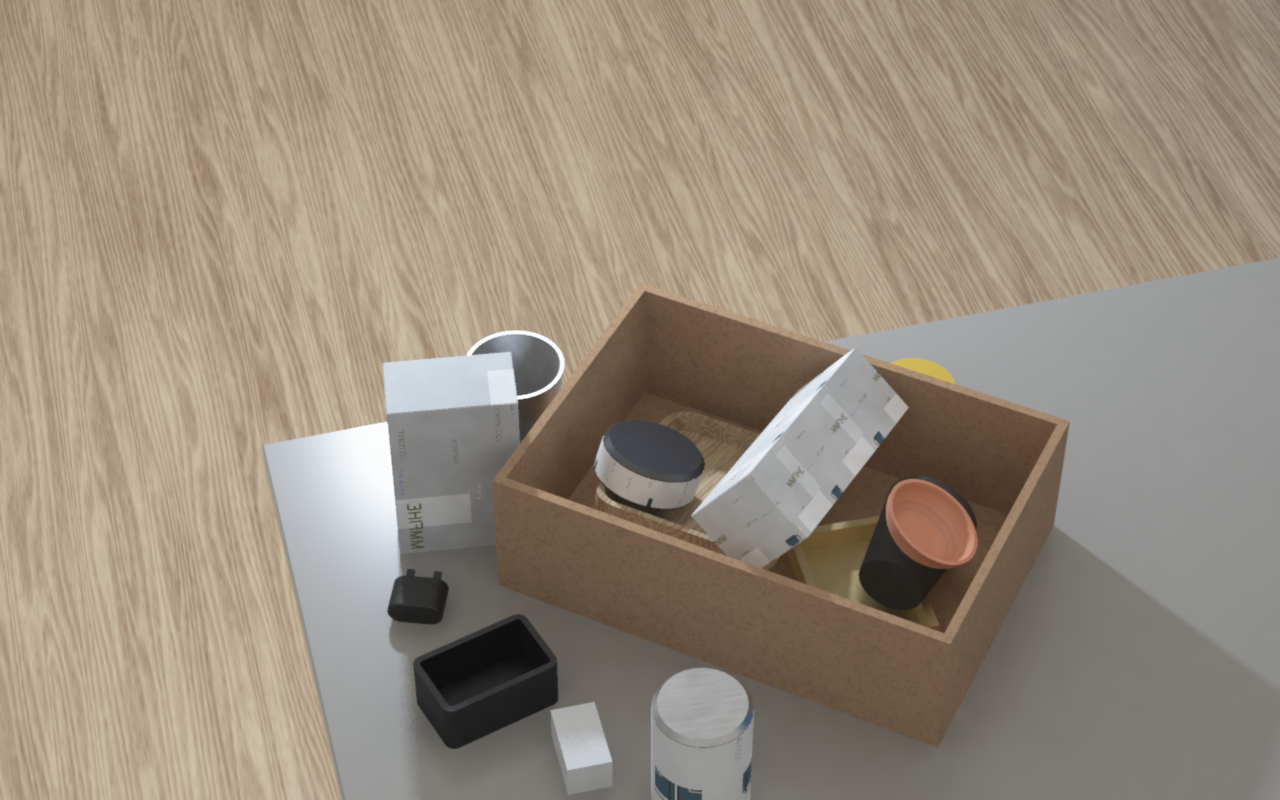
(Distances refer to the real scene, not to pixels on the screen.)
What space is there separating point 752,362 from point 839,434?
0.16 metres

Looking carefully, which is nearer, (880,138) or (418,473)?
(418,473)

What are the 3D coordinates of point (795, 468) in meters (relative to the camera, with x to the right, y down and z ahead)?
(0.118, 0.052, 1.987)

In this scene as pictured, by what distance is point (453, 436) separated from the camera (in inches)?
80.56

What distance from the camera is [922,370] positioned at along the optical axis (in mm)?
2260

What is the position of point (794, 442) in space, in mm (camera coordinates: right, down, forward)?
(119, 33, 2002)

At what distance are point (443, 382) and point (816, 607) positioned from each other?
34.7 cm

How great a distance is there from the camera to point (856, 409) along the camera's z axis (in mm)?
2070

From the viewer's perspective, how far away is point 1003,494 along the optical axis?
2.15m

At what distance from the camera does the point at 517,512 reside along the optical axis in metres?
2.03

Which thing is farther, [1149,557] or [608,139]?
[608,139]

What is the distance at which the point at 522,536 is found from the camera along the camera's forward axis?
6.729 feet

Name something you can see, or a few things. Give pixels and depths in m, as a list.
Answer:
- tray (486, 681): 2.029 m
- block (581, 748): 1.947 m

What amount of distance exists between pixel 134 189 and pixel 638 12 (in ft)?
2.92

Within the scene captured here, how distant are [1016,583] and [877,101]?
2.13m

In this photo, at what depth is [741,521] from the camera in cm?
197.8

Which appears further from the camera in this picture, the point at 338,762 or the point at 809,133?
the point at 809,133

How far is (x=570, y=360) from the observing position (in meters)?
3.68
